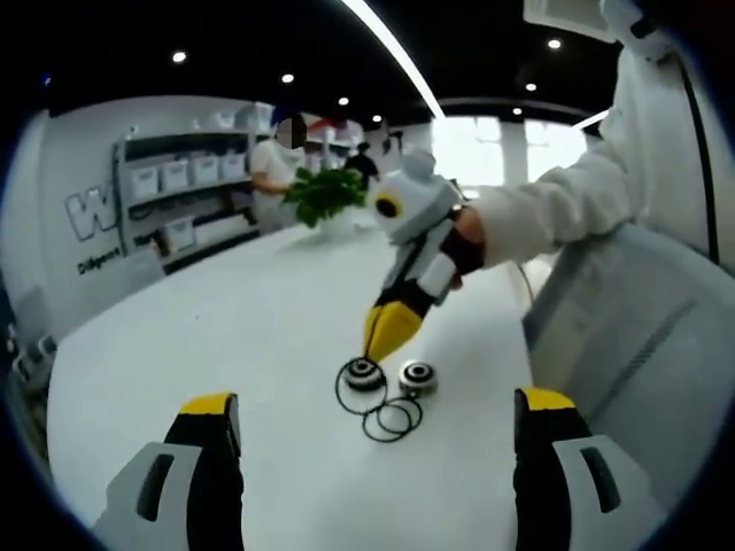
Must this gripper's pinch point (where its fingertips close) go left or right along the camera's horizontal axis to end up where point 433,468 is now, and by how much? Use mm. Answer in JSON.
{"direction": "right", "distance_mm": 45}

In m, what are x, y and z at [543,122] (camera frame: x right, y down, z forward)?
(3.650, -3.419, 3.408)

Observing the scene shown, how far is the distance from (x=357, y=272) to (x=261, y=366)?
343mm

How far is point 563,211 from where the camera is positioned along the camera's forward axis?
0.21 metres

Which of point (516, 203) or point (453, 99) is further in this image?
point (453, 99)

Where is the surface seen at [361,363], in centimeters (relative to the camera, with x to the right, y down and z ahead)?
(-1.3, 8.8, 25.6)

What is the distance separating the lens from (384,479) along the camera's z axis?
0.14 m

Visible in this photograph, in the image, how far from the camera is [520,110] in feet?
11.52

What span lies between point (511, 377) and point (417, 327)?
0.15 metres

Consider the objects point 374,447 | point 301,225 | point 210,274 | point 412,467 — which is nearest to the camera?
point 412,467

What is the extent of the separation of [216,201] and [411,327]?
2964 mm

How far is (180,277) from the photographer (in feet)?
2.37

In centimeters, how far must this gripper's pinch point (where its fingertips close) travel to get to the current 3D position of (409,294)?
8.5

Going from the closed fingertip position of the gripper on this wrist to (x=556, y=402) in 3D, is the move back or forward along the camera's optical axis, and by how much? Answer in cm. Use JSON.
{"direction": "back", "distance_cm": 4.5}

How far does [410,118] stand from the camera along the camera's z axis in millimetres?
4618

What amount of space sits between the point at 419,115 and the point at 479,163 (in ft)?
5.67

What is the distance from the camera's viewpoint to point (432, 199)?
196mm

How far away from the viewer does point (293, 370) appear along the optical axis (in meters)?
0.28

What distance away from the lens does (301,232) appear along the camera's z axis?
1230mm

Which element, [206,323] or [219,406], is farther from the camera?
[206,323]

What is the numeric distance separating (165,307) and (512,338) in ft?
2.51

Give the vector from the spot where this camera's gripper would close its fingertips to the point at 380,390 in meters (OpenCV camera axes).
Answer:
(0.005, 0.055, 0.123)

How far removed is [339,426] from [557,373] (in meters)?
0.26

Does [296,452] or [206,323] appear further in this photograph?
[206,323]

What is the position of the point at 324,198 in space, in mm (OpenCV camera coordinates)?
(-175, -305, 838)

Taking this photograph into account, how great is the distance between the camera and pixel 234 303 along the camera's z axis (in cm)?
46.8

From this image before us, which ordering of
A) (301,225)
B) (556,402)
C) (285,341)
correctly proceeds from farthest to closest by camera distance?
(301,225) → (285,341) → (556,402)
